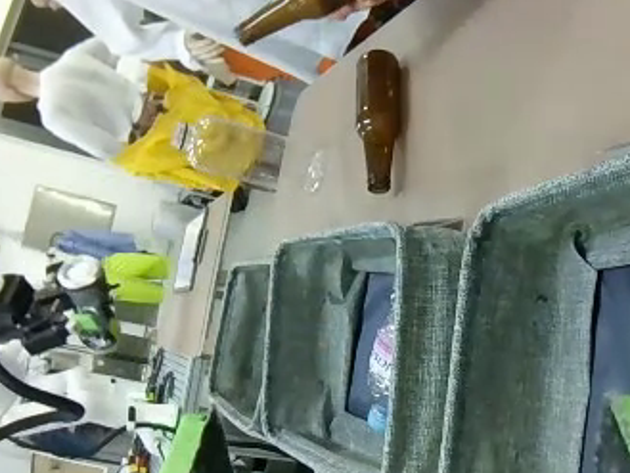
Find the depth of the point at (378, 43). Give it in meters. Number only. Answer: 0.944
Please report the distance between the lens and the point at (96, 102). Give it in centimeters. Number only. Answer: 250.1
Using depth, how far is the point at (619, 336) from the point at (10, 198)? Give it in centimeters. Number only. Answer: 560.1
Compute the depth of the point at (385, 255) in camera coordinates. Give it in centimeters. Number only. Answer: 68.4
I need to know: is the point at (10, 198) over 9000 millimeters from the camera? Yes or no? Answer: No.
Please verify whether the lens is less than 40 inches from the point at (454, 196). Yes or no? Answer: Yes.
